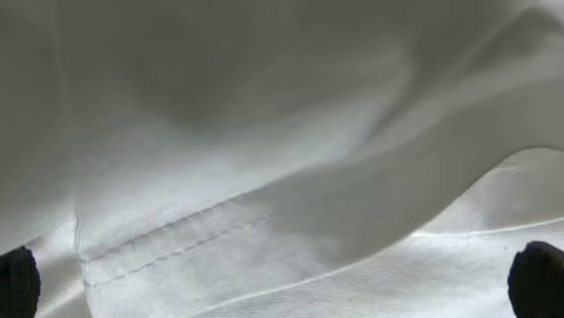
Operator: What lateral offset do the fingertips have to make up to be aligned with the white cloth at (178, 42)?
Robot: Left 1.8 cm.
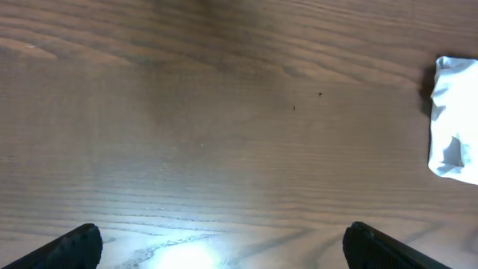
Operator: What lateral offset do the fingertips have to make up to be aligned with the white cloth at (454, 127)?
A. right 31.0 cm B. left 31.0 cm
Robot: A. right 31.0 cm
